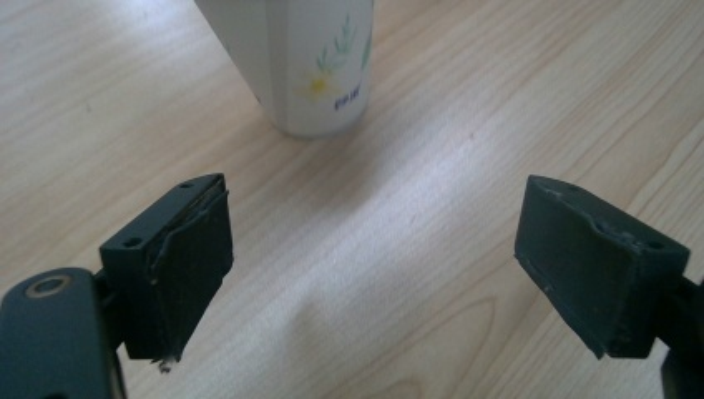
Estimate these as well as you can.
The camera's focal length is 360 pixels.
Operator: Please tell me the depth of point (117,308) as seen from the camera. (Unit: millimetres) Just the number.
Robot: 67
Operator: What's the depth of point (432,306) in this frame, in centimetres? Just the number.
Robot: 13.0
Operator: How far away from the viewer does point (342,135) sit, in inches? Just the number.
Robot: 6.7
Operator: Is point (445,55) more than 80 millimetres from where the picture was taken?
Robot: yes
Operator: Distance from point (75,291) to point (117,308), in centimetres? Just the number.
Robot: 0.8
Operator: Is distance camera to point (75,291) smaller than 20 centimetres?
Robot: yes
